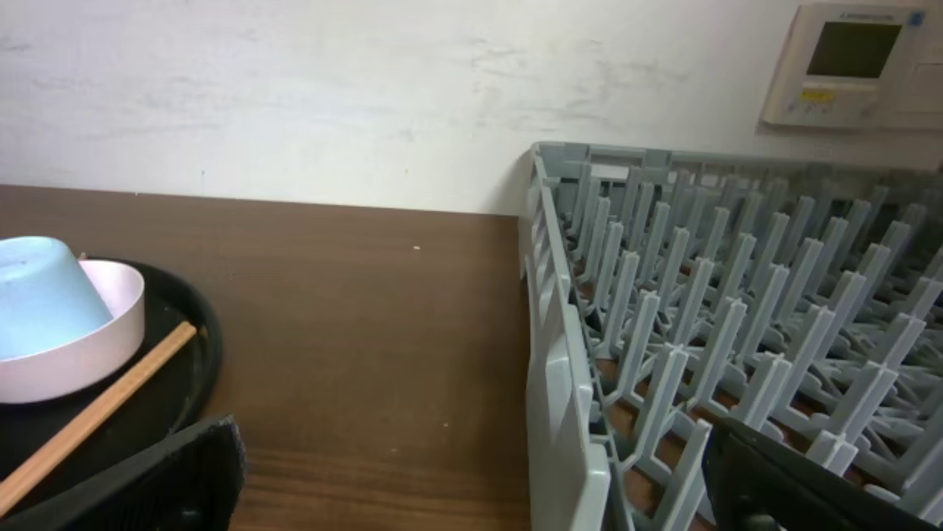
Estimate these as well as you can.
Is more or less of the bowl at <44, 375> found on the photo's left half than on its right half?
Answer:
More.
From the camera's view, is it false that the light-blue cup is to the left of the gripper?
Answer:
No.
